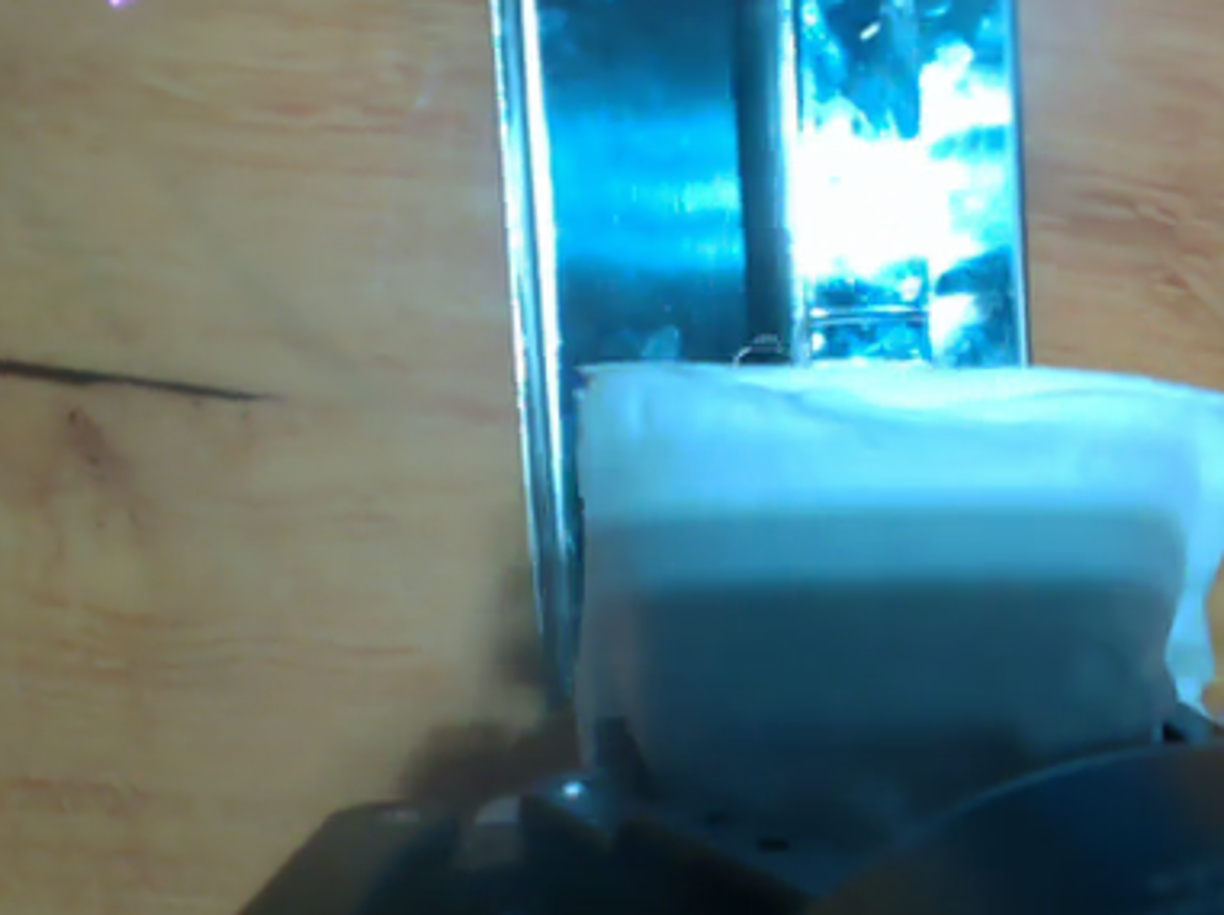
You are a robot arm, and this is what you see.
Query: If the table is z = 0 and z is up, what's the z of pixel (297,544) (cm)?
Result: 0.0 centimetres
